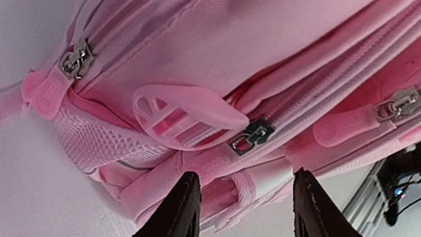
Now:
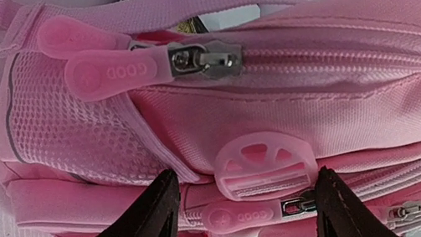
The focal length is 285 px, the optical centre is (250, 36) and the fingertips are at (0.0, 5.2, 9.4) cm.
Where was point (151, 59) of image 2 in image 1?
[54, 76]
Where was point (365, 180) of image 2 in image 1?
[299, 95]
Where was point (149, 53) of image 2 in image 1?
[52, 73]
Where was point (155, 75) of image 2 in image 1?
[62, 84]
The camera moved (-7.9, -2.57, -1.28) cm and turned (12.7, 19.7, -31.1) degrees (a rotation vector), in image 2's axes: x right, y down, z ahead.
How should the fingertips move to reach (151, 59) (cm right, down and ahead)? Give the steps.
In image 1: (54, 76)
Lens distortion: too large to triangulate
Estimated depth ≈ 7.4 cm
Right of the camera = (x - centre x) * depth / focal length = (151 - 250) * 7.4 / 285 = -2.6 cm
Down from the camera = (y - centre y) * depth / focal length = (59 - 36) * 7.4 / 285 = 0.6 cm
From the fingertips = (right, down, depth) - fingertips = (-2.6, 0.6, 7.4) - (0.0, 5.2, 9.4) = (-2.6, -4.6, -2.0) cm
Is that point where the fingertips would close? no
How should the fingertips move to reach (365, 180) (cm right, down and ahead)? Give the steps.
In image 1: (299, 95)
Lens distortion: significant, but it mostly cancels in the depth
With the camera's turn undone = (299, 95) rotated by (-12.7, -19.7, 31.1) degrees = (144, 156)
Shift in x = 144 - 365 = -221 px
Pixels from centre = 144 - 250 = -106 px
Depth = (focal length * move right - pixels from centre * move ahead) / shift = (285 * (-7.9) - (-106) * (-1.28)) / (-221) = (-2251.5 - 135.68) / (-221) = -2387.18 / (-221) = 10.8 cm
Right of the camera ≈ 5.1 cm
Down from the camera ≈ 6.3 cm
From the fingertips = (right, down, depth) - fingertips = (5.1, 6.3, 10.8) - (0.0, 5.2, 9.4) = (5.1, 1.1, 1.4) cm
Is that point where the fingertips would close? no
